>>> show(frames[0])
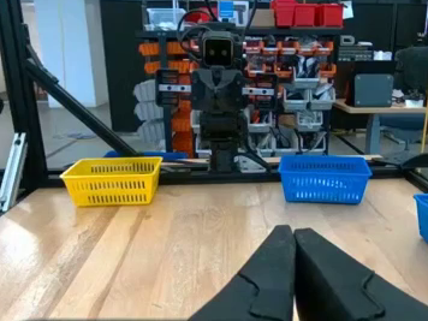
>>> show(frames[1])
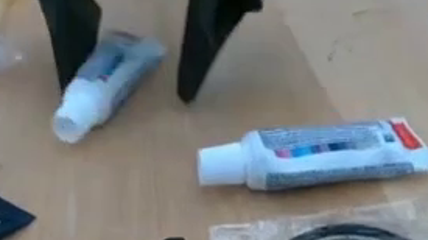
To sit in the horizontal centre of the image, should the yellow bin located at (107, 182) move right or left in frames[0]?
right

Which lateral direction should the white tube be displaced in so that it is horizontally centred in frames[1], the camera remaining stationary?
right

